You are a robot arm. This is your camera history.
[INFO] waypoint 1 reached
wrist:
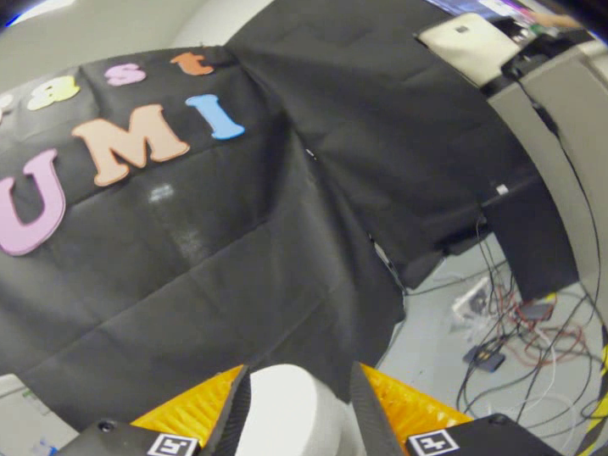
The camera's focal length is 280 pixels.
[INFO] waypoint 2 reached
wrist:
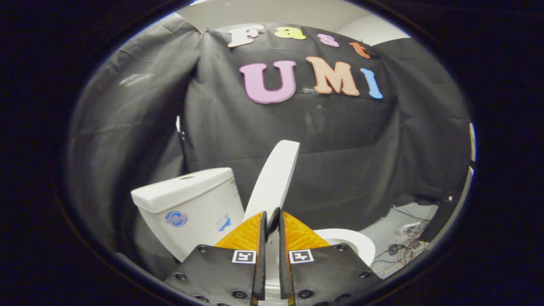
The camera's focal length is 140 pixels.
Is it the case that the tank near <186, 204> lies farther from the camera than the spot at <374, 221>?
no
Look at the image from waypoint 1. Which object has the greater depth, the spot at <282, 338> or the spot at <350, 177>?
the spot at <350, 177>
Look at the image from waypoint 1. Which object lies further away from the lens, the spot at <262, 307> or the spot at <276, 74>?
the spot at <276, 74>
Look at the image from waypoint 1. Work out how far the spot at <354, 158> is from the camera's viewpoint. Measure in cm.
113.2 cm
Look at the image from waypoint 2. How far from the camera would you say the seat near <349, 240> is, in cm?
30.7 cm
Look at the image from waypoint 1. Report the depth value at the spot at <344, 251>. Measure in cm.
98.7 cm
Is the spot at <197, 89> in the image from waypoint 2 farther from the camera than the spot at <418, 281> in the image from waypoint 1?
no
